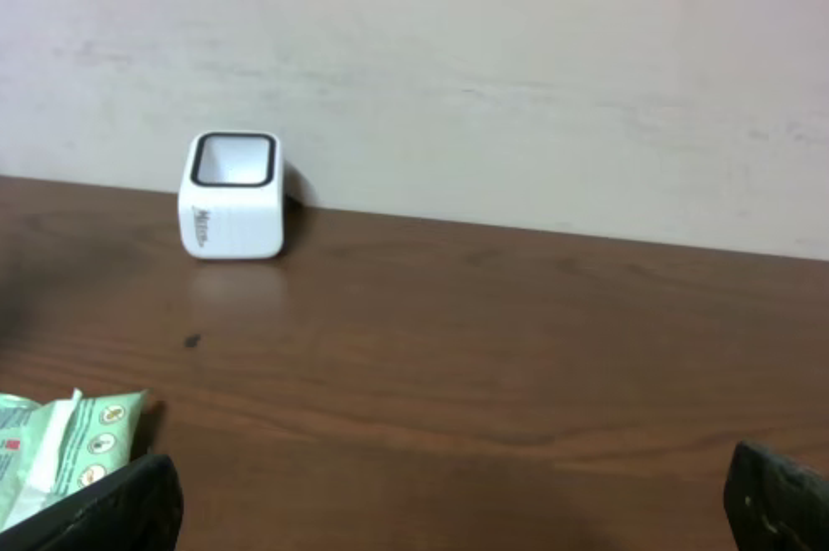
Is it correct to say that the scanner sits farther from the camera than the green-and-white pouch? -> Yes
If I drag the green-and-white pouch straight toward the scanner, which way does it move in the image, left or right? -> Right
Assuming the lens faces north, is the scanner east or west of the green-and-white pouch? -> East
